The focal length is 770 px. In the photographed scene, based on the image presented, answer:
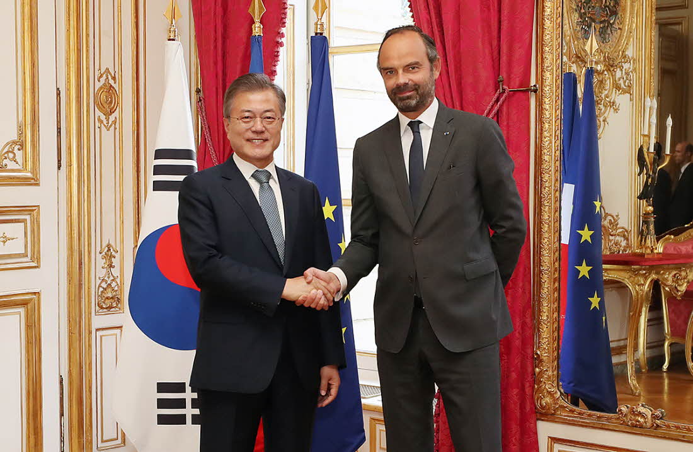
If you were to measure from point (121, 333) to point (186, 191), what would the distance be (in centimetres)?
150

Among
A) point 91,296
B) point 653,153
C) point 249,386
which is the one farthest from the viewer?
point 91,296

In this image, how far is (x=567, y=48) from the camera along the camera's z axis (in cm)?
270

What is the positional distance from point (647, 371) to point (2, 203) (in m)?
2.52

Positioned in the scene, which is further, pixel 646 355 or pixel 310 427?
pixel 646 355

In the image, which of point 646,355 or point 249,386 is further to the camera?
point 646,355

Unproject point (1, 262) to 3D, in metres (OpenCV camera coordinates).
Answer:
(-1.38, 0.14, 3.07)

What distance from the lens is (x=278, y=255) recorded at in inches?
85.3

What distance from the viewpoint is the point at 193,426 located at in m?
3.07

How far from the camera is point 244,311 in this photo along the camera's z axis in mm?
2131

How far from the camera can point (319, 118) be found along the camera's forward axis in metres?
2.98

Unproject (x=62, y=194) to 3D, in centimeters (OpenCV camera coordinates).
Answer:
(-122, -14, 330)

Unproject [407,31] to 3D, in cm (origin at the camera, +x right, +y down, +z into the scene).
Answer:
(17, -54, 212)

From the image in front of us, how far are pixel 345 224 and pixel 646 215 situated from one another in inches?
59.2

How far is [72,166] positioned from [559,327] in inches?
83.5

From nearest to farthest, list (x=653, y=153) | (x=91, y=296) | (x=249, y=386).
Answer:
(x=249, y=386), (x=653, y=153), (x=91, y=296)

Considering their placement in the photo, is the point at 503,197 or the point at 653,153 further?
the point at 653,153

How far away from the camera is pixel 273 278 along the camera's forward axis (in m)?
2.09

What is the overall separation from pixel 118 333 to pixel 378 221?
176 centimetres

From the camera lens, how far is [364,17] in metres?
3.65

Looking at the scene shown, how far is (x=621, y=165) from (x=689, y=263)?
0.40m

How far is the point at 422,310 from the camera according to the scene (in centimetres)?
210

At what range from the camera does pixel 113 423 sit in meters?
3.46
